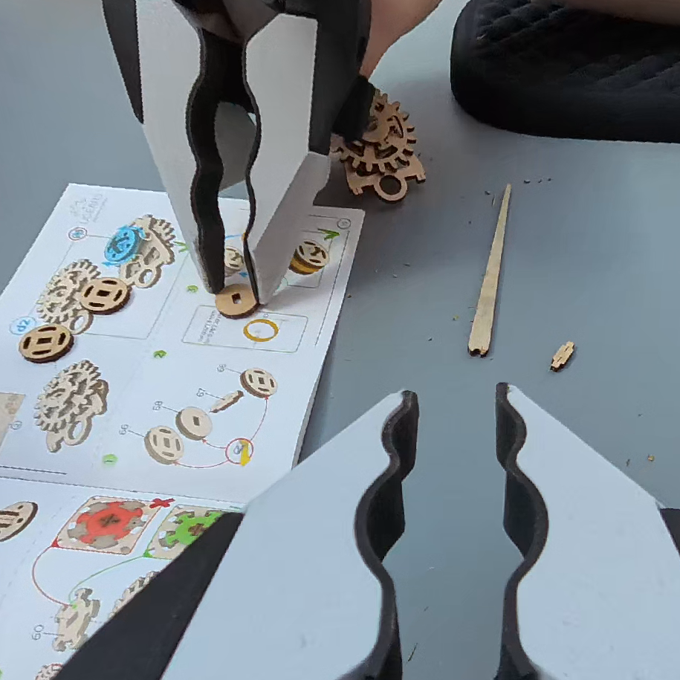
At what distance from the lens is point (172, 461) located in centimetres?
22.6

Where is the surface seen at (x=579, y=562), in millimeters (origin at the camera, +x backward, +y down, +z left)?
(-75, 31, -33)

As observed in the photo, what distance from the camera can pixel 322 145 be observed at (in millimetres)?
239

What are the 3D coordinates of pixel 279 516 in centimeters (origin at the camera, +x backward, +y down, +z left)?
(-9.4, 2.8, 0.9)

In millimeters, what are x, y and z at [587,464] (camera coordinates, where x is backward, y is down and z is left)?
(-97, 22, -43)

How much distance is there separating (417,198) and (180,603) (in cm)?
25.6

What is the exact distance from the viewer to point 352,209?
1.003ft

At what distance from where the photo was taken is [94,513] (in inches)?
8.29

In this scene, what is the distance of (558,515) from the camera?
85 millimetres

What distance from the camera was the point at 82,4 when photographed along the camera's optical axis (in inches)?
17.53

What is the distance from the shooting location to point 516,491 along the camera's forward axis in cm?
9.6

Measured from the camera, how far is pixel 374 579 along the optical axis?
0.258ft

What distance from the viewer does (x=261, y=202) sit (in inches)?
9.80
